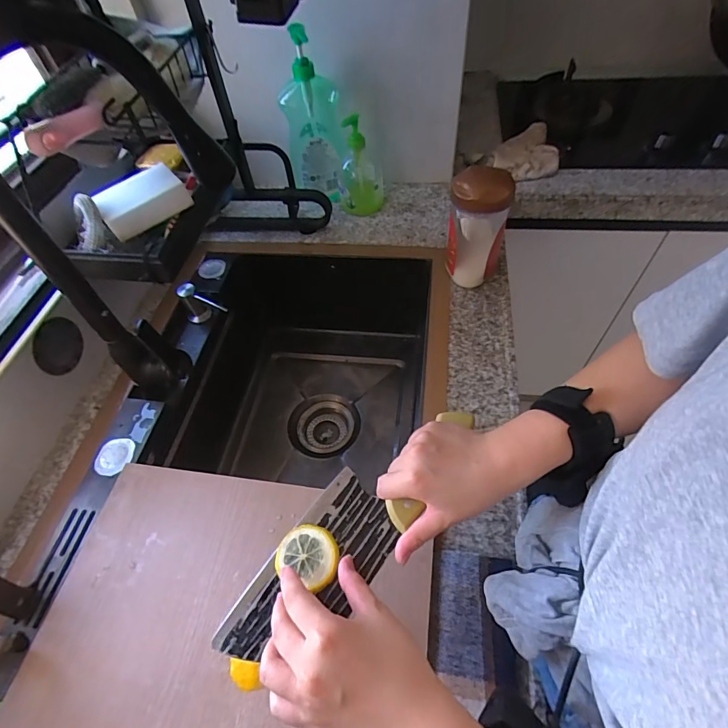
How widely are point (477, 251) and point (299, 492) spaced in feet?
1.380

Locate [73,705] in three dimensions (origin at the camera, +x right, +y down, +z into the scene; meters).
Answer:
(-0.269, 0.316, 0.381)

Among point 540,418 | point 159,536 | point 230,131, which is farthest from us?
point 230,131

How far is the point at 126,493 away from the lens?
0.496m

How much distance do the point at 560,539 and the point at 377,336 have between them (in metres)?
0.580

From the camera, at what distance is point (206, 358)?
2.210ft

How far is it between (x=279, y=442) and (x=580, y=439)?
1.872 feet

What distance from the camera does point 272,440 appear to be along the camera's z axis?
785mm

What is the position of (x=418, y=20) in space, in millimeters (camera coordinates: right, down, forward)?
(87, -548, 658)

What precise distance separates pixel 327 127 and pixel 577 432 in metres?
0.708

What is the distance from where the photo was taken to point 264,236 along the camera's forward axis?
789 mm

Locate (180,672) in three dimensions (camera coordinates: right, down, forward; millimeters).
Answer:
(-173, 291, 389)

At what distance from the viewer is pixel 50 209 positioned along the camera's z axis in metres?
0.497

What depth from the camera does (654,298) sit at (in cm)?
31.0

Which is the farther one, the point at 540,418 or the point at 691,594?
the point at 540,418

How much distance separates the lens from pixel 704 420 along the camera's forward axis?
0.204 m

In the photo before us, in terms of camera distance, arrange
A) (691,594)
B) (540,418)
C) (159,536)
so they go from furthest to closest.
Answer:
(159,536)
(540,418)
(691,594)

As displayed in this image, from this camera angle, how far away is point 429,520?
13.25 inches

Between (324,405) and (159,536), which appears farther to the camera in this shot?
(324,405)

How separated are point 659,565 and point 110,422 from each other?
0.619m

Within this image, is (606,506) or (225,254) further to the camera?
(225,254)

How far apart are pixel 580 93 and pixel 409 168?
1.358 ft

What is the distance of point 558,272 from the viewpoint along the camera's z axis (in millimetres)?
1024
